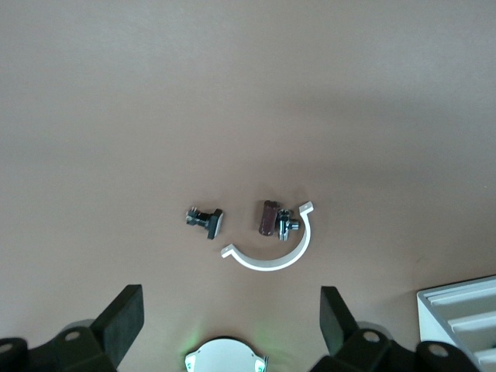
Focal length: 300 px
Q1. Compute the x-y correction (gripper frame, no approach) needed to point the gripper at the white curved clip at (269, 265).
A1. 47 mm to the right / 128 mm down.

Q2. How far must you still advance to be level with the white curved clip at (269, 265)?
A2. 426 mm.

